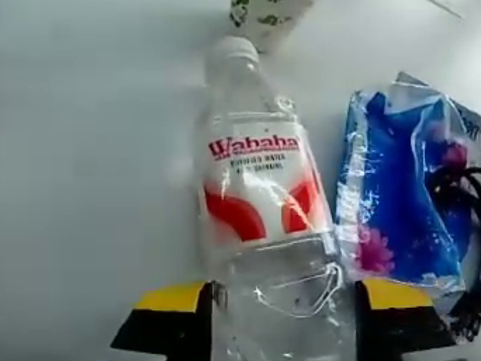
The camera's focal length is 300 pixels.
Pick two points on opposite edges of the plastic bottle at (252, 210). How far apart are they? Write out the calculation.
True size ≈ 5.0 cm
Opposite edges: (201, 216), (327, 203)
Apparent size = √((327 - 201)² + (216 - 203)²) = 127 px
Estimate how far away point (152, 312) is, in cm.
7.9
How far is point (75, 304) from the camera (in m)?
0.105
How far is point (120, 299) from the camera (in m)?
0.116
